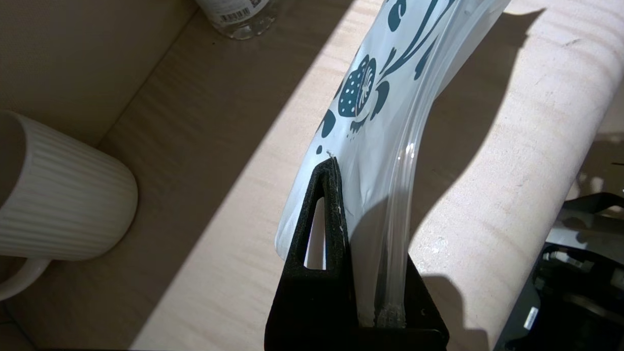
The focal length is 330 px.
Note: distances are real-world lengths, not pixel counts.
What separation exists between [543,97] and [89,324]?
0.373m

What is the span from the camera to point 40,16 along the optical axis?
237 millimetres

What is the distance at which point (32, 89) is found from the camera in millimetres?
251

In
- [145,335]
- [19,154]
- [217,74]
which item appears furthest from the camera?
[217,74]

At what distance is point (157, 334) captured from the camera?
0.764ft

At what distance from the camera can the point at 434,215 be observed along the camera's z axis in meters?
0.221

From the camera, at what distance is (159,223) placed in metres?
0.265

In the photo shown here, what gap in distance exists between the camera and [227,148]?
0.274 m

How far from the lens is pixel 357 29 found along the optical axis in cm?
28.4

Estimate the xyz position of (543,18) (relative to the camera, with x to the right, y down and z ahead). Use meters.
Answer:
(0.177, -0.120, 0.253)

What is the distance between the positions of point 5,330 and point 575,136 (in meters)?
0.448

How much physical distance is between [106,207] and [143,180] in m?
0.042

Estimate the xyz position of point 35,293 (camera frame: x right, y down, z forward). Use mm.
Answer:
(-232, 99, 271)

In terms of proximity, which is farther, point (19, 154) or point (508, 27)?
point (508, 27)

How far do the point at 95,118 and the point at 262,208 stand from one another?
0.609 feet

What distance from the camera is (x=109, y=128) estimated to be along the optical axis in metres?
0.315

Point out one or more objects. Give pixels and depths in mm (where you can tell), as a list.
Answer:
- white ribbed mug (50, 197): 207 mm
- bag (391, 95)
